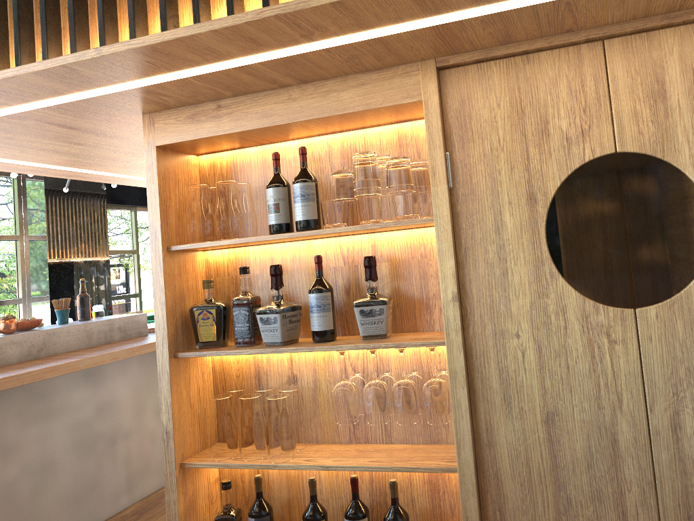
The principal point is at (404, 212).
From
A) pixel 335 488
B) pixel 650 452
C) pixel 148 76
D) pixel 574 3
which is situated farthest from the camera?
pixel 335 488

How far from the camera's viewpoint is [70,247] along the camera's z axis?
806 centimetres

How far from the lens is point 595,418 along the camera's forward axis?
1703 mm

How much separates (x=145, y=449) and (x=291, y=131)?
2959mm

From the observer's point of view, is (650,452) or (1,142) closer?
(650,452)

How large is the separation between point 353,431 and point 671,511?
104 cm

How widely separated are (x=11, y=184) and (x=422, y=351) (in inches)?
306

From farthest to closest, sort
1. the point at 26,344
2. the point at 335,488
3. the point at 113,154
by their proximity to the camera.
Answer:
the point at 26,344 → the point at 113,154 → the point at 335,488

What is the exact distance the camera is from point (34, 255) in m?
7.78

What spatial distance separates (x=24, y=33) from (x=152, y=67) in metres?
0.40

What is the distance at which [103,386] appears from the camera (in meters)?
3.74

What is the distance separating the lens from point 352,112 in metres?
1.94

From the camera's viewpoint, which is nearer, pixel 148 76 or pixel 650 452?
pixel 650 452

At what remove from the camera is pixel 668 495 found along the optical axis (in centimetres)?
164

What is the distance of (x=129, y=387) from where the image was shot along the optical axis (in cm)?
394

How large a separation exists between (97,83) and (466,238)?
120 centimetres

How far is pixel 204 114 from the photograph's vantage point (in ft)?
6.93

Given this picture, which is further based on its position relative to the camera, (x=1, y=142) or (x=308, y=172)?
(x=1, y=142)

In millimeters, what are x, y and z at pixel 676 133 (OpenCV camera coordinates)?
(755, -219, 1669)

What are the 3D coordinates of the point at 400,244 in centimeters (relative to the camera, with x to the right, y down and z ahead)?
(-1, 11, 212)

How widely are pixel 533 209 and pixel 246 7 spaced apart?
0.98 m

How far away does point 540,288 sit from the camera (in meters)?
1.76

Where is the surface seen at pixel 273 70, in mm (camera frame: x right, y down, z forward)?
(-401, -432, 1840)
